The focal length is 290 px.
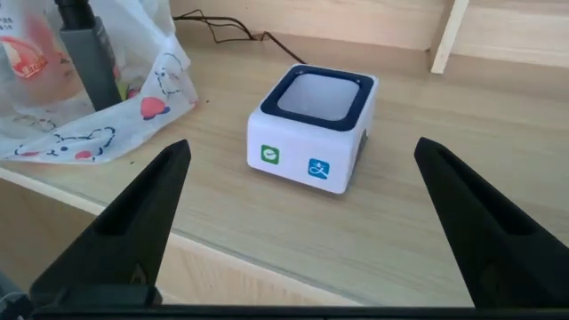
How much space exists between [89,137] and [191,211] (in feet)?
0.49

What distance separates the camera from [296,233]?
9.12 inches

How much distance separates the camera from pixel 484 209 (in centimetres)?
8.2

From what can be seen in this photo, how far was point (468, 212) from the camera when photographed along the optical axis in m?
0.09

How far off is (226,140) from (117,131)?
0.11 meters

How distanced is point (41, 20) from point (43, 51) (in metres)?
0.04

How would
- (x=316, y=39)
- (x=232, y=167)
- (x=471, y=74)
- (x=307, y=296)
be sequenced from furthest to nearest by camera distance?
(x=316, y=39), (x=471, y=74), (x=232, y=167), (x=307, y=296)

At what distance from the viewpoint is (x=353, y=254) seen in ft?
0.72

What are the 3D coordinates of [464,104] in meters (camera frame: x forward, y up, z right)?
(0.392, 0.076, 0.248)

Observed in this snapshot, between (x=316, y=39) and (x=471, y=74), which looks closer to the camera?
(x=471, y=74)

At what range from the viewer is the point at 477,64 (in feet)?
1.61

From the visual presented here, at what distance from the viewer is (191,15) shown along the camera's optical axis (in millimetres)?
665

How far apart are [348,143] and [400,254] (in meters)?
0.09

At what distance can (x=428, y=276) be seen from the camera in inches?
8.08

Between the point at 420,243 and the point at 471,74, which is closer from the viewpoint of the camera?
the point at 420,243

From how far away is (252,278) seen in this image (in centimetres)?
23.1

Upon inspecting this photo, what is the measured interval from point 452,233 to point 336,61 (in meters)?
0.46

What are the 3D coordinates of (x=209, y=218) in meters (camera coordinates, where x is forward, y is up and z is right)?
(0.243, -0.049, -0.061)

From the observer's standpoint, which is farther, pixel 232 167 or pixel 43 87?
pixel 43 87

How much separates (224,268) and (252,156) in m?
0.10

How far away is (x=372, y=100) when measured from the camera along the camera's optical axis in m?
0.27

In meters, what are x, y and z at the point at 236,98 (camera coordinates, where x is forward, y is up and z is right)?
(0.406, 0.087, -0.063)

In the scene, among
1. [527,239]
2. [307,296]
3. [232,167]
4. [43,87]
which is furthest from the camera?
[43,87]
